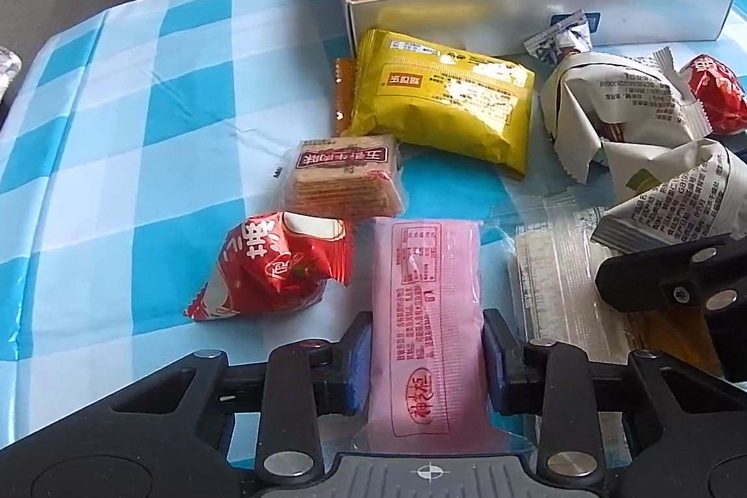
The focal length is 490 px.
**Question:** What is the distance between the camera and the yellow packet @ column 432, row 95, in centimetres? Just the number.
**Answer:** 20.0

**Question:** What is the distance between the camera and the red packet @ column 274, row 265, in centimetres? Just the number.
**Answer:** 14.7

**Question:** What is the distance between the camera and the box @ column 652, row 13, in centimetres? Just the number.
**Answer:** 25.5

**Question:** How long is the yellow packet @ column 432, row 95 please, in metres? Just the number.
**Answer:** 0.080

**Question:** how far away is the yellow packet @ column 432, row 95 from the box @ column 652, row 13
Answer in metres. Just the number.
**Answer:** 0.160

